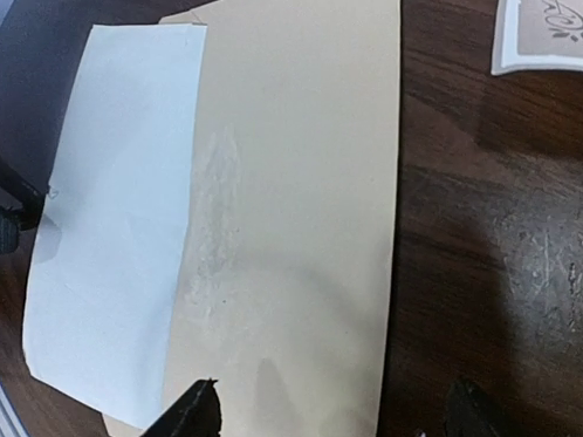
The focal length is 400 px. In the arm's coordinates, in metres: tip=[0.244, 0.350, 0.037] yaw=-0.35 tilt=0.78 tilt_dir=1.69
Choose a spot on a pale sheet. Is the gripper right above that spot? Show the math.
Pale sheet: pixel (280, 318)
Where the gripper would land: (368, 383)
Error right in the picture ≈ -0.031 m
Error up in the picture ≈ 0.022 m
Picture right, in the arm's axes = (cos(yaw), sin(yaw)) = (cos(-0.35), sin(-0.35)) = (0.939, -0.343)
Picture up, in the arm's axes = (-sin(yaw), cos(yaw)) = (0.343, 0.939)
Move = error right × picture right + error up × picture up = -0.031 × (0.939, -0.343) + 0.022 × (0.343, 0.939) = (-0.022, 0.031) m
New position = tip + move = (0.244, 0.350) + (-0.022, 0.031) = (0.222, 0.381) m
Length of the move = √((-0.022)² + 0.031²) = 0.038 m
Lined up (within 0.02 m)? 0.038 ≥ 0.02, so no
